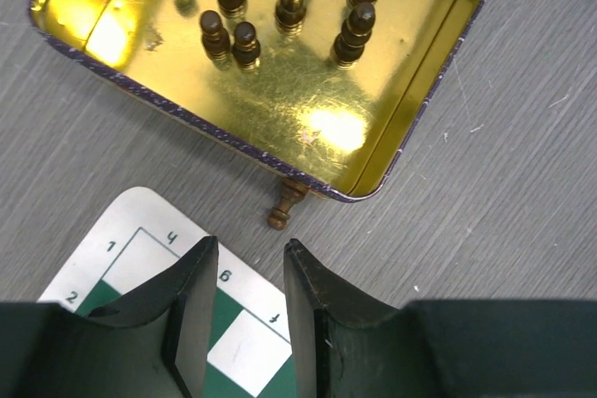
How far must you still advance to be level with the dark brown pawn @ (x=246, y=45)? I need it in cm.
8.8 cm

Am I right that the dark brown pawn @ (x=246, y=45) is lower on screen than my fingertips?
no

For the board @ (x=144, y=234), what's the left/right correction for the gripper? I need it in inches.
2.3 in to the left

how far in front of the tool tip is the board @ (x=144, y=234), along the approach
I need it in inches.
1.3 in

